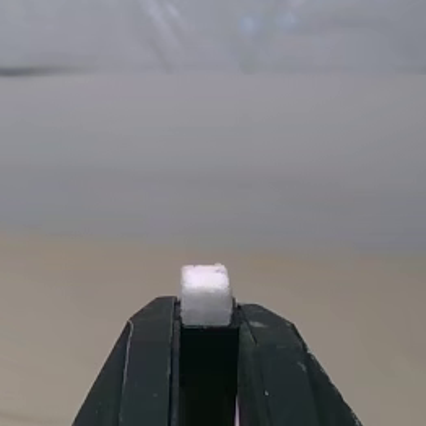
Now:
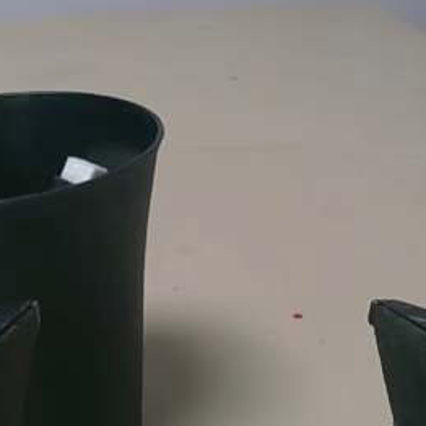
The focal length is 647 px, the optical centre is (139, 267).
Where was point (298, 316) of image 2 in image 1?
out of view
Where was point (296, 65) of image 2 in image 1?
out of view
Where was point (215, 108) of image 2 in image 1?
[366, 396]
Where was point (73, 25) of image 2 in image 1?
[226, 251]
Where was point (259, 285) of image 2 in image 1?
out of view
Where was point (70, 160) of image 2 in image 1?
out of view
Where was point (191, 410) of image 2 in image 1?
out of view
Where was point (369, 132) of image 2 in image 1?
out of view
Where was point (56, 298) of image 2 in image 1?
out of view
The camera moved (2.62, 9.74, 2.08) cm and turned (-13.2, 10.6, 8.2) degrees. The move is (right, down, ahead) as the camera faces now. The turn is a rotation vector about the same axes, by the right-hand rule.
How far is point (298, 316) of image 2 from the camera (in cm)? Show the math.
In image 1: out of view, so can't triangulate
Estimated depth: about 29.0 cm
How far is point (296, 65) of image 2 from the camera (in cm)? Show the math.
In image 1: out of view, so can't triangulate
Estimated depth: about 67.7 cm
